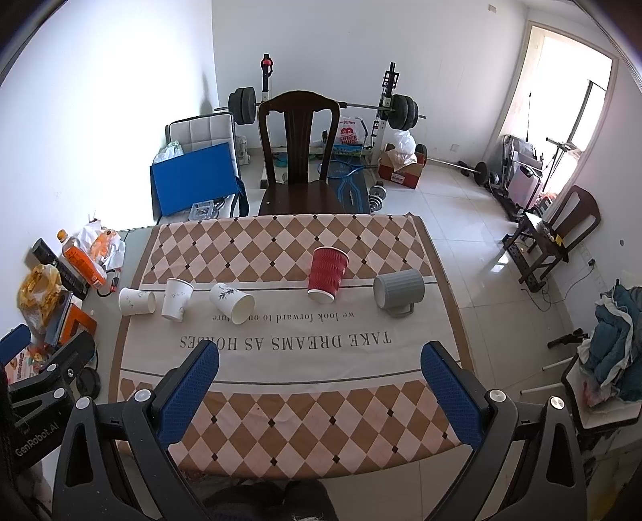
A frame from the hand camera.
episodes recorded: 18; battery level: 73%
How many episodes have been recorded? 18 episodes
I'd like the distance from the camera to the grey mug at (398,289). Report lengths in millimetres. Roughly is fine. Digits only. 543
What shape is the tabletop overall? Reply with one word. Rectangular
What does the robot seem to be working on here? Handling or arranging cups
Next: depth of the white cups at (136,302) minus depth of the spot at pixel (388,466). Report lengths in millimetres. Roughly is fine. Digits only. 114
Measure how far the white cups at (136,302) and the grey mug at (398,289) are from each other. Report lengths in millimetres. Roughly is fine. Digits only. 643
i need the depth for the red cup at (327,273)
Report lengths in millimetres. Roughly is fine. Digits only. 567
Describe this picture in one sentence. Black and blue robot grippers reach toward a table with several cups on a checkered cloth, in a white-walled room with wooden chairs and a barbell rack behind.
